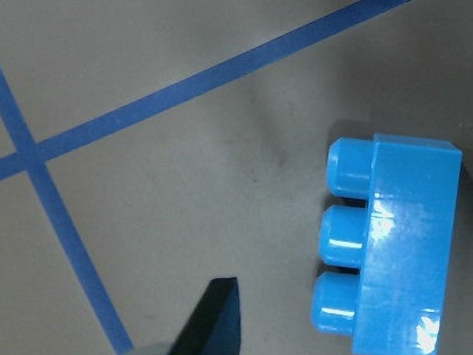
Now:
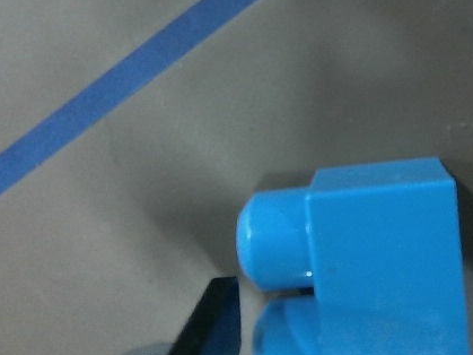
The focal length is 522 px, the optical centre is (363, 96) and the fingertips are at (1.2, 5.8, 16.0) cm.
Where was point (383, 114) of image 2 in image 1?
[422, 110]
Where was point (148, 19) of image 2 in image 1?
[293, 19]
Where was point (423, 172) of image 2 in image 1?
[443, 145]
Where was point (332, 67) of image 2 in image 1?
[397, 73]
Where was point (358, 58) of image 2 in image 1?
[414, 71]
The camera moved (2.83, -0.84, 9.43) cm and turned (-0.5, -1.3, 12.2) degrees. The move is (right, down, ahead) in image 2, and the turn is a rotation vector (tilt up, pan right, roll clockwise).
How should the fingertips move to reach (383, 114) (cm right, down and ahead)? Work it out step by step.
In image 1: (422, 110)
Lens distortion: small
With the camera's turn undone = (422, 110) rotated by (0.5, 1.3, -12.2) degrees = (435, 91)
Disparity in x = 435 - 383 = 52 px
Pixels from centre = 435 - 363 = 72 px
Depth = (focal length * move right - pixels from centre * move ahead) / disparity = (522 * 2.83 - 72 * 9.43) / 52 = (1477.26 - 678.96) / 52 = 798.3 / 52 = 15.4 cm
Right of the camera = (x - centre x) * depth / focal length = (383 - 363) * 15.4 / 522 = 0.6 cm
Down from the camera = (y - centre y) * depth / focal length = (114 - 96) * 15.4 / 522 = 0.5 cm
From the fingertips = (right, down, depth) - fingertips = (0.6, 0.5, 15.4) - (1.2, 5.8, 16.0) = (-0.6, -5.3, -0.6) cm
Between the fingers? no
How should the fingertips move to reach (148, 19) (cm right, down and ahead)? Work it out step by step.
In image 1: (293, 19)
Lens distortion: small
With the camera's turn undone = (293, 19) rotated by (0.5, 1.3, -12.2) degrees = (290, 30)
Disparity in x = 290 - 148 = 142 px
Pixels from centre = 290 - 363 = -73 px
Depth = (focal length * move right - pixels from centre * move ahead) / disparity = (522 * 2.83 - (-73) * 9.43) / 142 = (1477.26 - (-688.39)) / 142 = 2165.65 / 142 = 15.3 cm
Right of the camera = (x - centre x) * depth / focal length = (148 - 363) * 15.3 / 522 = -6.3 cm
Down from the camera = (y - centre y) * depth / focal length = (19 - 96) * 15.3 / 522 = -2.3 cm
From the fingertips = (right, down, depth) - fingertips = (-6.3, -2.3, 15.3) - (1.2, 5.8, 16.0) = (-7.5, -8.1, -0.7) cm
Between the fingers? no
